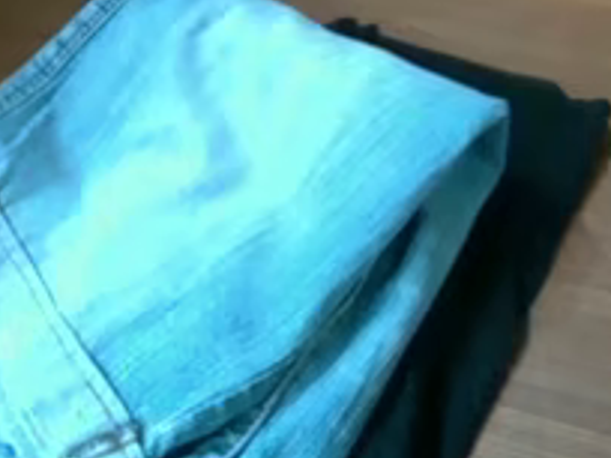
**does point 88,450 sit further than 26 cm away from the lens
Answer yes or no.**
Yes.

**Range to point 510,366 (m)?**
0.429 m.

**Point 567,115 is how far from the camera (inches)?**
18.5 in.

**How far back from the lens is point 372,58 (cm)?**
43.5 cm.

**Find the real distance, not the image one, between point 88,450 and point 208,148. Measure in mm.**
141 mm.

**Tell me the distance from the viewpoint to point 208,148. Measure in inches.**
17.3 in.

